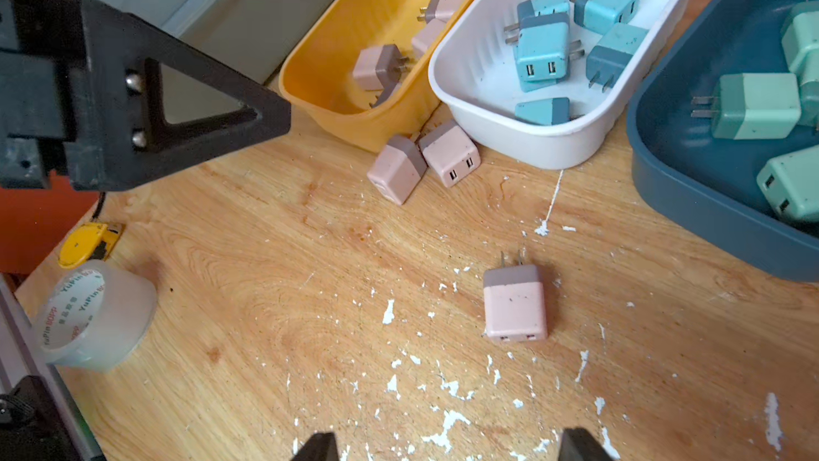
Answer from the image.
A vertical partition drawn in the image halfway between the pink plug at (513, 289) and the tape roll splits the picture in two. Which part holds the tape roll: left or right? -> left
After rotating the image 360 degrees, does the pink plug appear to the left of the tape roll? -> no
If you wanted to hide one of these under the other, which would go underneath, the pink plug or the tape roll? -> the pink plug
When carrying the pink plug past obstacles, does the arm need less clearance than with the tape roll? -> yes
